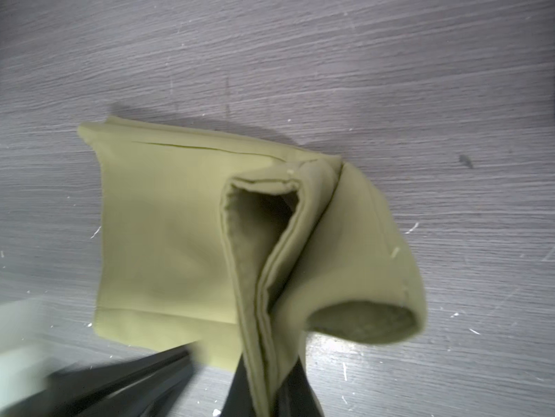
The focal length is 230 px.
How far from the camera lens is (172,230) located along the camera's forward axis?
247mm

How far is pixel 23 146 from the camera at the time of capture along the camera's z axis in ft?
0.976

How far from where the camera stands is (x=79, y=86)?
0.267 metres

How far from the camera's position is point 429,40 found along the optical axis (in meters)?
0.180

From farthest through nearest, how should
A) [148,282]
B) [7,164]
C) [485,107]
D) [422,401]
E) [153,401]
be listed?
1. [7,164]
2. [148,282]
3. [422,401]
4. [485,107]
5. [153,401]

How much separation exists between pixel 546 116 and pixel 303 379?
0.754ft

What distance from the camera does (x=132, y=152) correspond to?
247mm

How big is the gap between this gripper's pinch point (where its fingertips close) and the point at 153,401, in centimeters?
11.9

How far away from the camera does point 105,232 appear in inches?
10.50

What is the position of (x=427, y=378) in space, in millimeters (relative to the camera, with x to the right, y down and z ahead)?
(127, 135, 199)

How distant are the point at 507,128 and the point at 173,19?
0.300 meters

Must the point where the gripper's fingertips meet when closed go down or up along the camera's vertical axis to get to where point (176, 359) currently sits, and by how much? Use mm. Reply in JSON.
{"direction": "down", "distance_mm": 48}

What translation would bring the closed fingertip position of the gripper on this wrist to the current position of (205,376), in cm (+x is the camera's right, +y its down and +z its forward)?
(-7.6, 12.2, 16.0)

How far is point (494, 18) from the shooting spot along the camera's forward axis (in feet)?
0.557

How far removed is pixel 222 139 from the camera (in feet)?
0.725

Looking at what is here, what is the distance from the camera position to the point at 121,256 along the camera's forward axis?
26.3 cm

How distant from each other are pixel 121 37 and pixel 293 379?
330 millimetres

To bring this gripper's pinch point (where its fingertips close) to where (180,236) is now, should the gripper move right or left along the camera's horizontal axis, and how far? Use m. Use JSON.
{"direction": "left", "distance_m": 0.099}

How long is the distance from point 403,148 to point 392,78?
0.173ft

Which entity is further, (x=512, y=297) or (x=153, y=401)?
(x=512, y=297)

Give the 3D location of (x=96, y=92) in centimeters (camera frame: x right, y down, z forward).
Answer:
(-20.5, -12.3, 26.1)

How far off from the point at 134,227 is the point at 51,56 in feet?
0.717

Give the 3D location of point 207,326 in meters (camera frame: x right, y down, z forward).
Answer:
(-0.073, 0.115, 0.240)

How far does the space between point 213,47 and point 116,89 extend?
0.123 meters

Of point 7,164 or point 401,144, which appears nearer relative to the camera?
point 401,144

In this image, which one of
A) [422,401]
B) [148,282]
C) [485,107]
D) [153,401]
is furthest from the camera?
[148,282]

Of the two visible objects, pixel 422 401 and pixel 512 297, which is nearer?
pixel 512 297
